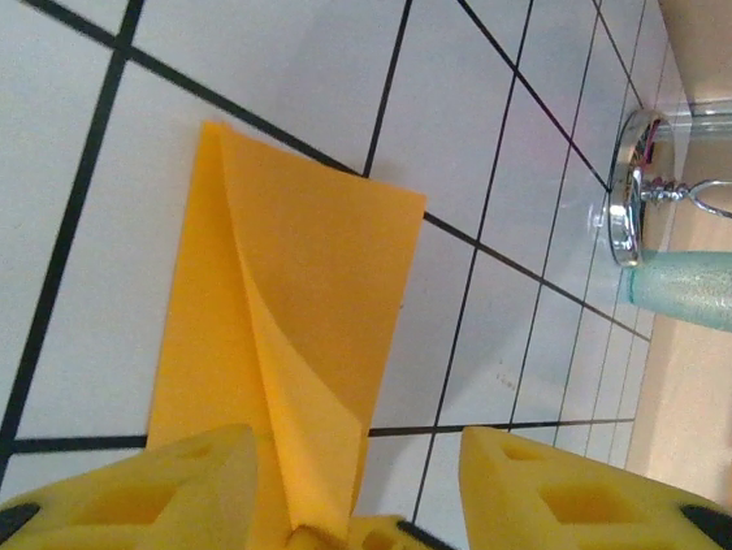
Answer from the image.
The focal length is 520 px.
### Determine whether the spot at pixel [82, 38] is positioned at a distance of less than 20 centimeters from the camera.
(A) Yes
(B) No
A

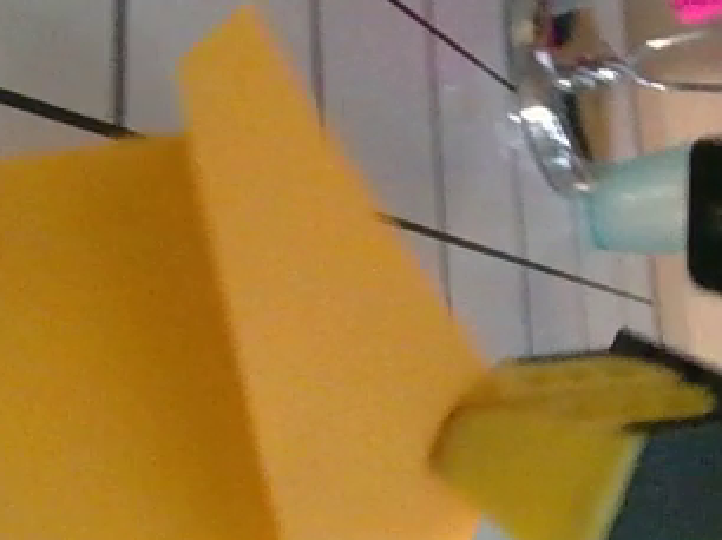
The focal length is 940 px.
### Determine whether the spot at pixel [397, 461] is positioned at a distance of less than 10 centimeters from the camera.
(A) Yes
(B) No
B

